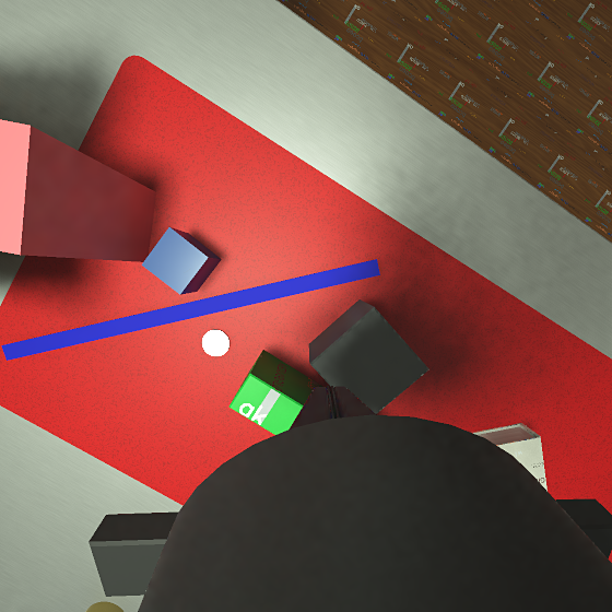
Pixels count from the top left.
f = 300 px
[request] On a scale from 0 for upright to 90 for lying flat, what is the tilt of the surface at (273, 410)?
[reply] 90 degrees
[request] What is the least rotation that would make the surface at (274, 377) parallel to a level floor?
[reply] 90 degrees
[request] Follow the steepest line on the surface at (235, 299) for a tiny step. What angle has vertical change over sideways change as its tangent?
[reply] 0 degrees
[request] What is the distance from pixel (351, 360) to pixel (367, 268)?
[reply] 7 centimetres
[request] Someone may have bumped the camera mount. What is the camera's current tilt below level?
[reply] 83 degrees
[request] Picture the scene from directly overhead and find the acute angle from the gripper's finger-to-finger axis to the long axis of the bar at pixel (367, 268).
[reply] 12 degrees
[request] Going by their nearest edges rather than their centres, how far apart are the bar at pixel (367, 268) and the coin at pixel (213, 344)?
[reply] 1 centimetre
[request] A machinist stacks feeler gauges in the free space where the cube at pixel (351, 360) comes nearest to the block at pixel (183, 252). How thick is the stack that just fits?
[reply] 9 centimetres
